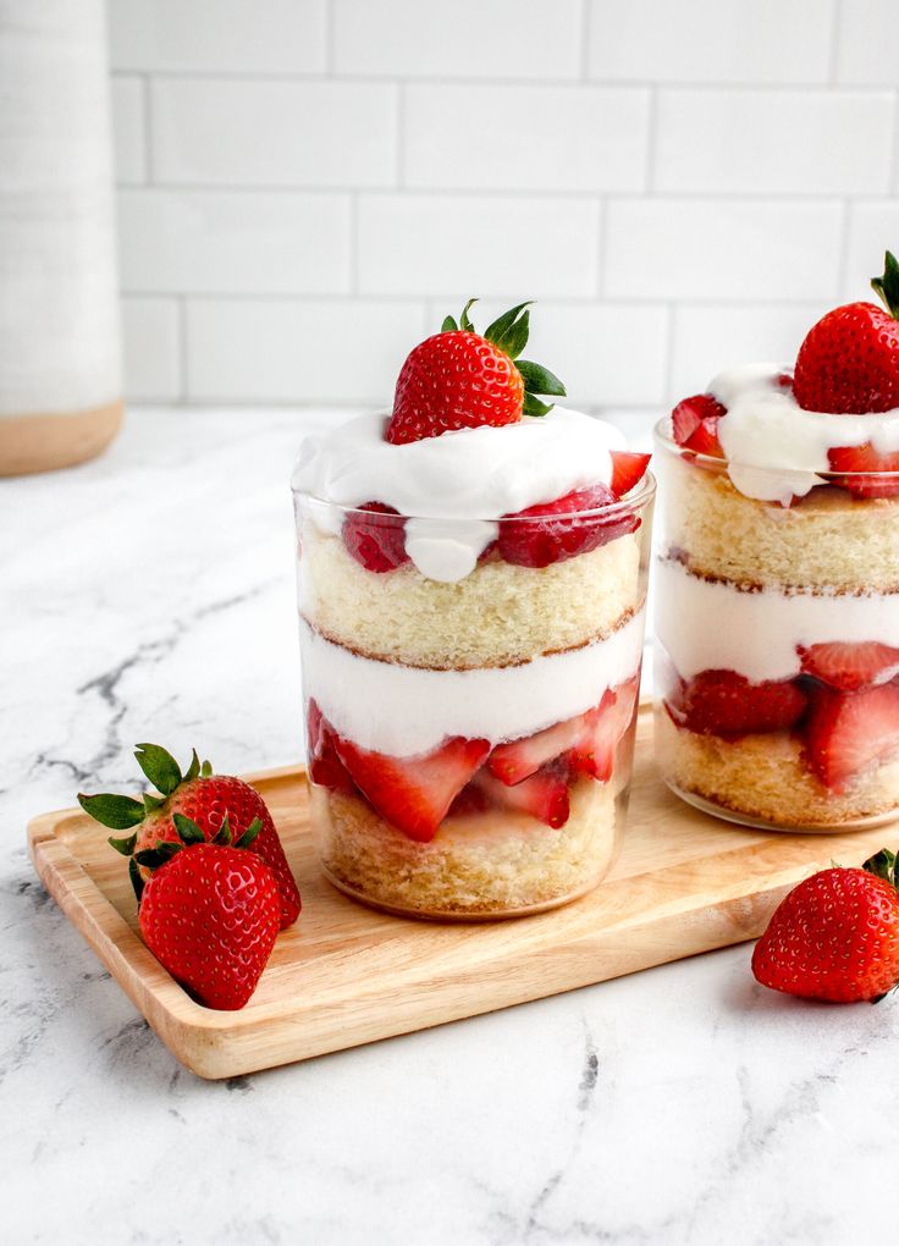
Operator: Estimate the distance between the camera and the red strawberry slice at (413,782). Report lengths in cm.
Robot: 51.8
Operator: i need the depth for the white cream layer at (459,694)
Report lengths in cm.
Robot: 50.9
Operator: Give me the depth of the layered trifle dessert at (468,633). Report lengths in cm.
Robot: 50.5
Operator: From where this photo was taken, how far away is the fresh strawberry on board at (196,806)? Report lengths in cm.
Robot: 51.9
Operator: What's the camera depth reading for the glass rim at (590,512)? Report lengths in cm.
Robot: 50.7
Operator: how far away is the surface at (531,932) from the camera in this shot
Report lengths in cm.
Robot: 52.3
